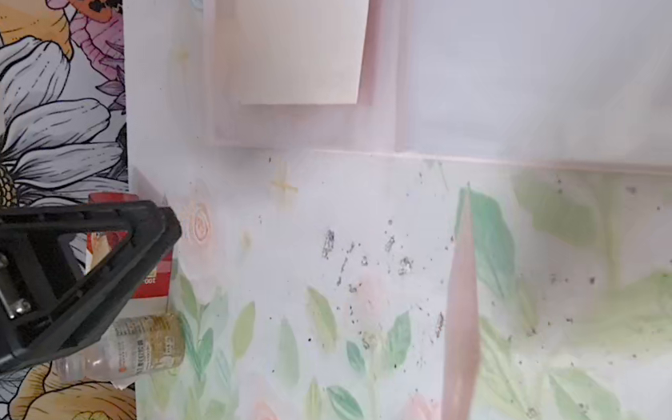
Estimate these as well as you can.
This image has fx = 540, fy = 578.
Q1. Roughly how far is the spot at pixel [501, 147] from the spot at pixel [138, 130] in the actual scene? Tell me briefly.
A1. Straight line: 457 millimetres.

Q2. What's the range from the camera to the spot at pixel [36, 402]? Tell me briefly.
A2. Approximately 652 millimetres.

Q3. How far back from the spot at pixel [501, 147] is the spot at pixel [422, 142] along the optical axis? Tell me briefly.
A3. Around 38 millimetres, I think.

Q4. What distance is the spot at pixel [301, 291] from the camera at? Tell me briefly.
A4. 369 millimetres or so.

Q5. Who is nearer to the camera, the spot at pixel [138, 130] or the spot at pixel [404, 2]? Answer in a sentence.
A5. The spot at pixel [404, 2] is the nearer one.

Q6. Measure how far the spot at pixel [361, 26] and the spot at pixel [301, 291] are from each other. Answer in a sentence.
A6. My estimate is 165 millimetres.

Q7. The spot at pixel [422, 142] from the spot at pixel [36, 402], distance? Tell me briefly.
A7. ~588 millimetres

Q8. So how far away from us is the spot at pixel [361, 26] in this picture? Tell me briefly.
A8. Maybe 284 millimetres.

